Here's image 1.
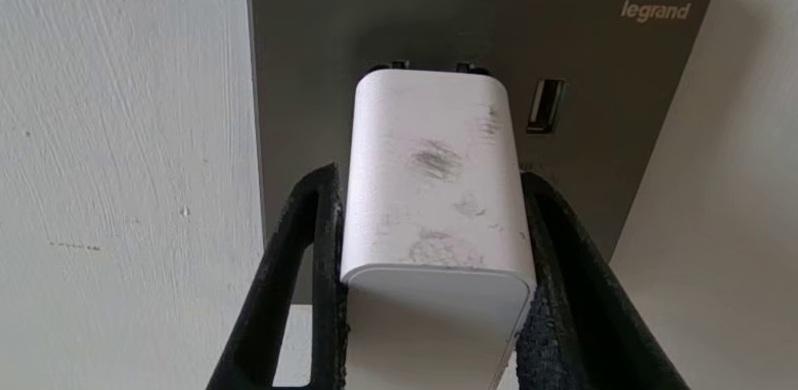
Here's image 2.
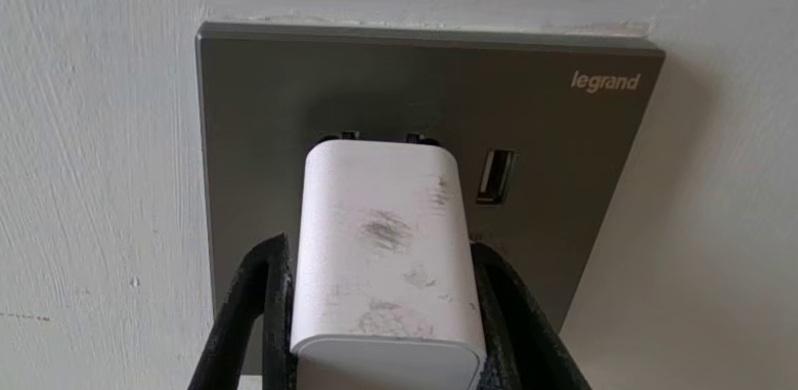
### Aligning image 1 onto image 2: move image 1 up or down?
down

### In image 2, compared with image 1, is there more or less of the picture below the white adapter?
less

